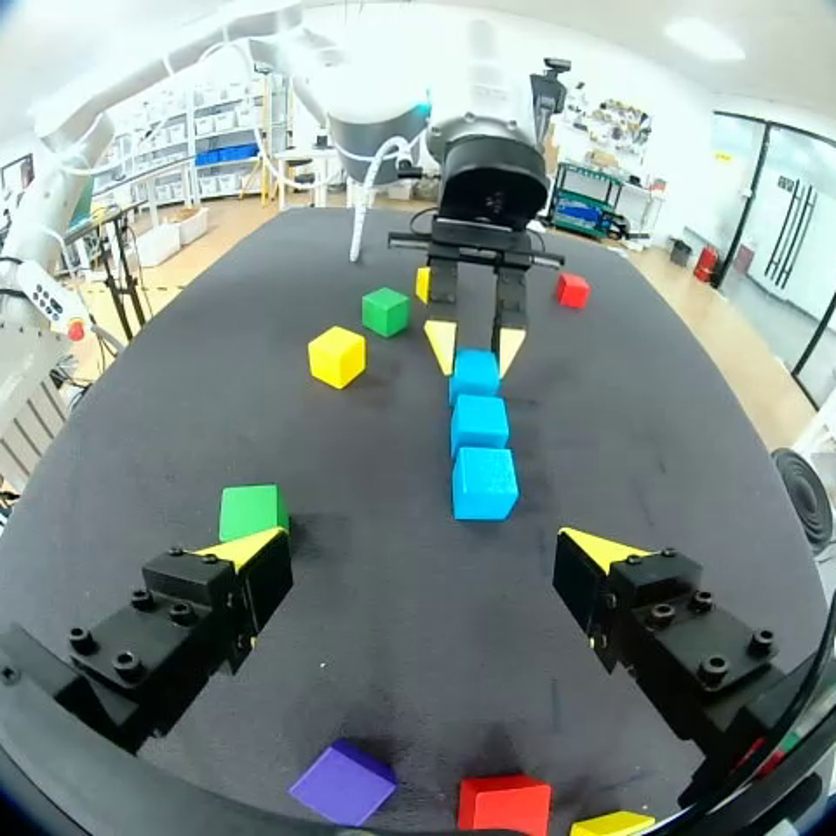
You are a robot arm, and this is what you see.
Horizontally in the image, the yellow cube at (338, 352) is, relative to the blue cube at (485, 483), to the left.
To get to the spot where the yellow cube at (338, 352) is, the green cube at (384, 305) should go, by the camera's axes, 0.9 inches left, 1.9 inches down and 2.1 inches back.
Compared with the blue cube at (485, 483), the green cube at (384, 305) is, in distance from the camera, farther.
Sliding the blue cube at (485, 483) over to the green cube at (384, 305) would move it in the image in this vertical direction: up.
